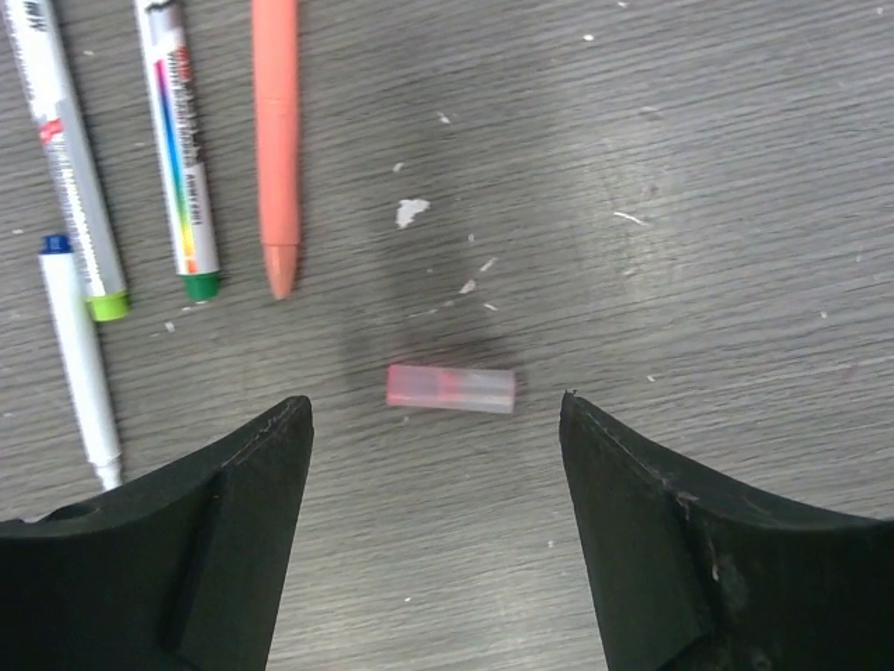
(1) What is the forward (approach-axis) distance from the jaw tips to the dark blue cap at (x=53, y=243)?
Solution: 0.040 metres
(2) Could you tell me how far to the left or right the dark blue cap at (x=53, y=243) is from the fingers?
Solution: Left by 0.109 metres
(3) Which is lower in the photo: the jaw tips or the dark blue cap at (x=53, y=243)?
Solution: The jaw tips
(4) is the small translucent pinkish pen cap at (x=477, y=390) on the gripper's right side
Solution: Yes
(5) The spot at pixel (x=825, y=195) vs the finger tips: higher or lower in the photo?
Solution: Higher
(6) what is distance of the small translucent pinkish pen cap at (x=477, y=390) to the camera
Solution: 0.173 metres
